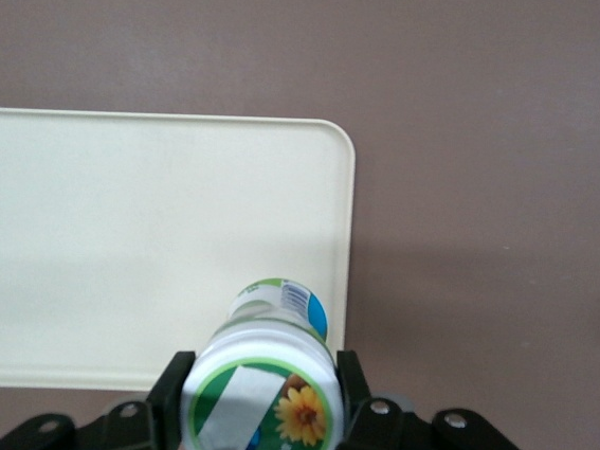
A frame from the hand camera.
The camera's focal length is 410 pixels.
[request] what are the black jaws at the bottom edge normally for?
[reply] gripping and holding objects
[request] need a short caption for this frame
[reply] Gripper holding a labeled container near a tray
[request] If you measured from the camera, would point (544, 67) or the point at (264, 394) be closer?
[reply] the point at (264, 394)
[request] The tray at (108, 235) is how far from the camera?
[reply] approximately 38.3 cm
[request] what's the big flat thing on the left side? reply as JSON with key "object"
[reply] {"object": "tray"}
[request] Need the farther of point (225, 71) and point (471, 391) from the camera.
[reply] point (471, 391)
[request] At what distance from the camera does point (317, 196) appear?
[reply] approximately 38.3 cm
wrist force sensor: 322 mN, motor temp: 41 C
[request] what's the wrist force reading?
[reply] 322 mN
